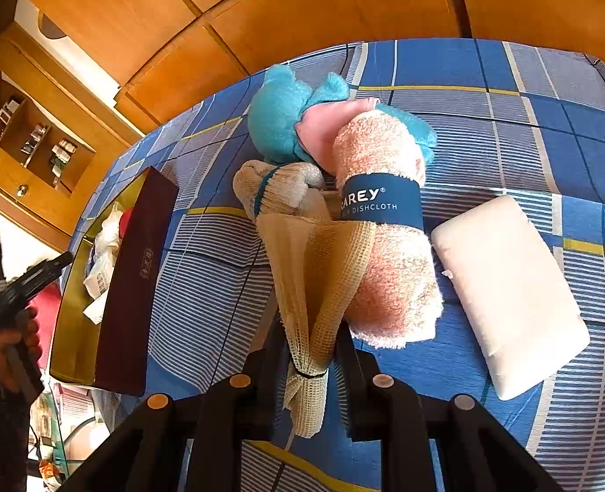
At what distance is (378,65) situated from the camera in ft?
0.799

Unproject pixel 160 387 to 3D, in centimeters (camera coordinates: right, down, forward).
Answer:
(-12.6, 12.1, 19.0)

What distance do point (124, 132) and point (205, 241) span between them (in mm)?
1996

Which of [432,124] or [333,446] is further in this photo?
[432,124]

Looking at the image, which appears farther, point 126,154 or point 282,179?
point 126,154

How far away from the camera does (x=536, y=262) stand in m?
0.096

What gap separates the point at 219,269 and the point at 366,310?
14.2 cm

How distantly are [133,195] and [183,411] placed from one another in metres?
0.371

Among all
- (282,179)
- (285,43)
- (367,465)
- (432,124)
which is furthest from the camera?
(285,43)

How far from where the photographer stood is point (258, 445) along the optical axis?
12.8cm

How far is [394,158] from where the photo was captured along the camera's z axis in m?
0.123

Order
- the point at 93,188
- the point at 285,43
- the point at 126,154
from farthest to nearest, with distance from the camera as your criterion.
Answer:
the point at 93,188 → the point at 126,154 → the point at 285,43

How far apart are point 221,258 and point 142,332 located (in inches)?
4.46

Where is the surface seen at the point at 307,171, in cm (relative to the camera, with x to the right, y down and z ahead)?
(0.3, -4.1, 14.5)

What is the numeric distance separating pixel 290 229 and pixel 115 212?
0.348m

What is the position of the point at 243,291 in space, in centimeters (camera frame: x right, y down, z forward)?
(-4.3, 3.3, 19.0)

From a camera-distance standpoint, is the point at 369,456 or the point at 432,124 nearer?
the point at 369,456

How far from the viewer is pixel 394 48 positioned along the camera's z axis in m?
0.238

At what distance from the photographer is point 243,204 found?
0.171 meters

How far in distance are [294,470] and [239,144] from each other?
309 millimetres

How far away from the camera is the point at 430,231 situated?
0.149 m

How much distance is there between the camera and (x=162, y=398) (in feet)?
0.211

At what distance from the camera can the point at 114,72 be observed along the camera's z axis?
46.7cm
